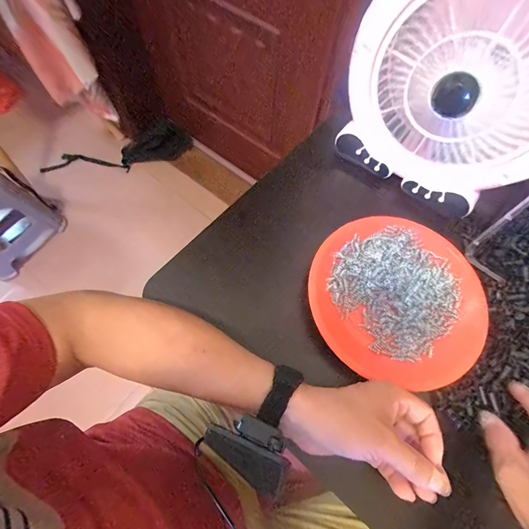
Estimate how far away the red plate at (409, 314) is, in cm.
34.4
